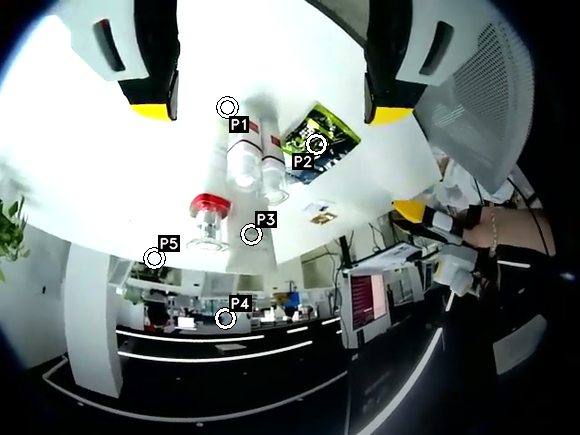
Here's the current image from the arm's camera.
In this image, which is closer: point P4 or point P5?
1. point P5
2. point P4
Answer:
1
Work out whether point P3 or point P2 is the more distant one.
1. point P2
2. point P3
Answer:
1
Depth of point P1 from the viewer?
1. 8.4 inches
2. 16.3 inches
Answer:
1
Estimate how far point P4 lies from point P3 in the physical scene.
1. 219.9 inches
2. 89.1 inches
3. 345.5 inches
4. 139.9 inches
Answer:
1
